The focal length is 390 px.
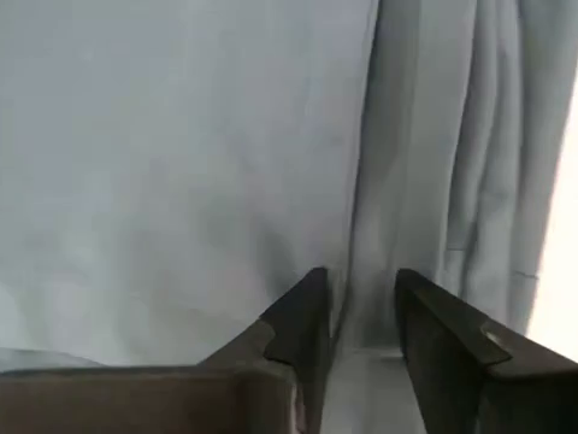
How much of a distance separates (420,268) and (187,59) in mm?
97

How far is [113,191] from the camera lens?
0.430ft

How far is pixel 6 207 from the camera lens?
13.4 cm

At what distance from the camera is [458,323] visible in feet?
0.226

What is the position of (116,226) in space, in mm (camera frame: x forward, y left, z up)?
(132, 56, -3)

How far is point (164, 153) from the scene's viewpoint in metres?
0.128

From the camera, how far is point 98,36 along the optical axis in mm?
126

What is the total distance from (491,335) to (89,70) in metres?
0.134

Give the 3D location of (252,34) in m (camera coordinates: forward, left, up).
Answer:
(0.120, 0.011, 0.056)

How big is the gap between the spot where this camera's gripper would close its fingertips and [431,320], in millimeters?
34

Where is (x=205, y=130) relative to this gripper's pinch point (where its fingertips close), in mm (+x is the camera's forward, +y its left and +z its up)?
(19, 47, 47)

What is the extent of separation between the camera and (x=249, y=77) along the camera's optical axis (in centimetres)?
12.3

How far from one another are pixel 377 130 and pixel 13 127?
11.5 centimetres

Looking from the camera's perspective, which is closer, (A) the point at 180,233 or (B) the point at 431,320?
(B) the point at 431,320

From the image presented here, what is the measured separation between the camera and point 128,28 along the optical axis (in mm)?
124

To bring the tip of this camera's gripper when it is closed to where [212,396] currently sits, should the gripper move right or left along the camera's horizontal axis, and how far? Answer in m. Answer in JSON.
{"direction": "left", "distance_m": 0.028}

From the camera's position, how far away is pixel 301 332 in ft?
0.226

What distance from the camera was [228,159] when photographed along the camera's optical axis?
12.7 centimetres

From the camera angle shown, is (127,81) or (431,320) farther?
(127,81)

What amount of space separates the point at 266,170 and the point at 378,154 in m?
0.036

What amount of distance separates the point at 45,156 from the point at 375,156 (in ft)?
0.345

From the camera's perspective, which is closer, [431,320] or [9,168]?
[431,320]

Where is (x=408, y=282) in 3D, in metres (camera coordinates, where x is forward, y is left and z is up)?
(0.092, -0.029, -0.016)

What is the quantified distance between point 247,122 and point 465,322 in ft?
0.285
